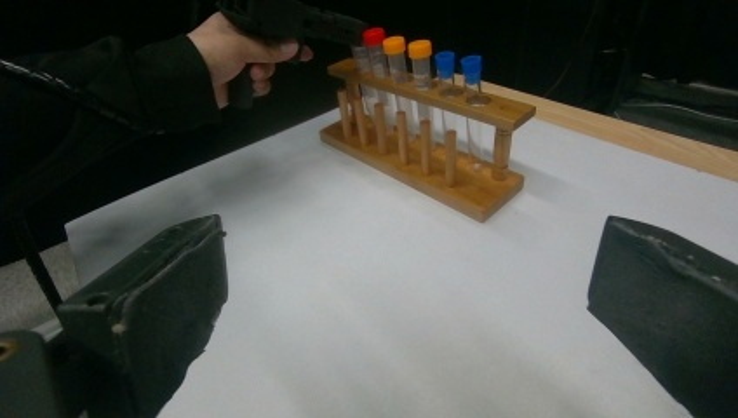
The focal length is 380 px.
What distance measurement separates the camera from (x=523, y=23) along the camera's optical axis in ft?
4.476

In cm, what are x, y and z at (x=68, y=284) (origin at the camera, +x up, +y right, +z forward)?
(-23.5, -93.6, 117.3)

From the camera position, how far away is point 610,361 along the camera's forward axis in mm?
229

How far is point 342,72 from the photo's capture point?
42.9 cm

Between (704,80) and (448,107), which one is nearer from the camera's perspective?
(448,107)

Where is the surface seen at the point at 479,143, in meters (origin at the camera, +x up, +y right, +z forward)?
(0.062, 0.105, 0.355)

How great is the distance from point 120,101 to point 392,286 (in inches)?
10.06

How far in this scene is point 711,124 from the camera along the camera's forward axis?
58.61 inches

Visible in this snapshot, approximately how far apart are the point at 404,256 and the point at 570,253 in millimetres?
130

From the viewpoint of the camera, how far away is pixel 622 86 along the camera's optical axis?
1404mm

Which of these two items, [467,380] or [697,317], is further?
[467,380]

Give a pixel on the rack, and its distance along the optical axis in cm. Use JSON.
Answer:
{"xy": [436, 164], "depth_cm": 38.4}

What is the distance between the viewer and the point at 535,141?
42.5cm

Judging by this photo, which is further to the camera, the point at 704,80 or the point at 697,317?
the point at 704,80

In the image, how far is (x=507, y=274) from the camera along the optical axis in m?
0.289

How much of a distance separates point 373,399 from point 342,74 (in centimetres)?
33.8

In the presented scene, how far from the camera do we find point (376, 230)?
0.342 metres

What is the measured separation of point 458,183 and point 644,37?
4.844 feet
